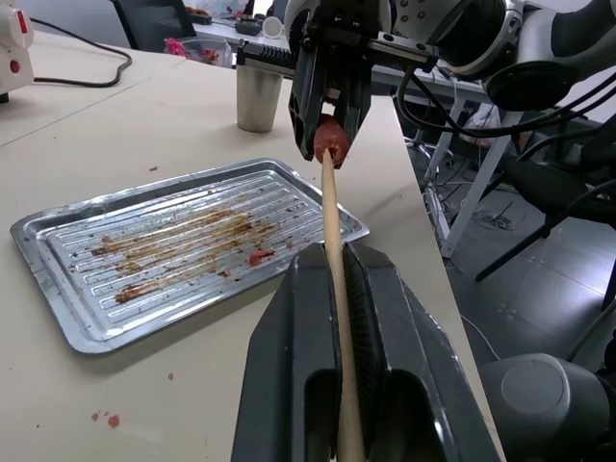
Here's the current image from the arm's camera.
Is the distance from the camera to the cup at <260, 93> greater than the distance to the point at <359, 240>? Yes
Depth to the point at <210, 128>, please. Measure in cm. Approximately 49.2 centimeters
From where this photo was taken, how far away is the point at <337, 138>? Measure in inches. Approximately 6.9 inches
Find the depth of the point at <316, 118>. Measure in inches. Approximately 7.4 inches
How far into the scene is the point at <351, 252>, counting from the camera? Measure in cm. Approximately 8.8 centimeters
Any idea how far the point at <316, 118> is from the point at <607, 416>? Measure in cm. Approximately 35.8 centimeters
